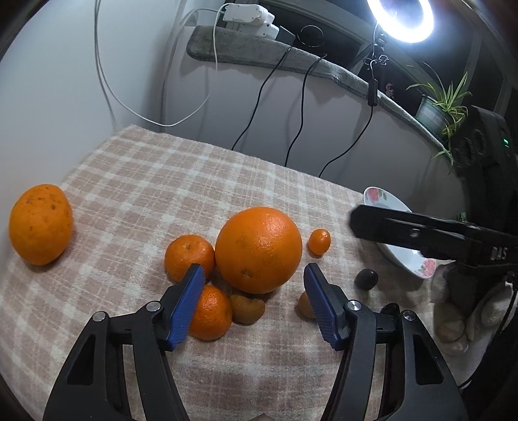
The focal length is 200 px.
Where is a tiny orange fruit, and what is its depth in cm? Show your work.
Location: (319, 242)
Endpoints: (309, 237), (329, 247)
Size in the image = sqrt((329 - 309)**2 + (247 - 237)**2) = 22 px
Physical size ~ 2.3 cm
Distance = focal length * physical size / size in the image = 200 * 2.3 / 22 = 20.9 cm
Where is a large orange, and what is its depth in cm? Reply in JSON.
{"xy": [259, 249], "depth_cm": 11.6}
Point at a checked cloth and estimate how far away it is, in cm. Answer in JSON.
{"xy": [145, 181], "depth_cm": 19.9}
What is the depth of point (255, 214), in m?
0.131
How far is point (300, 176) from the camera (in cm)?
30.0
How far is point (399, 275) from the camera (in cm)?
22.0
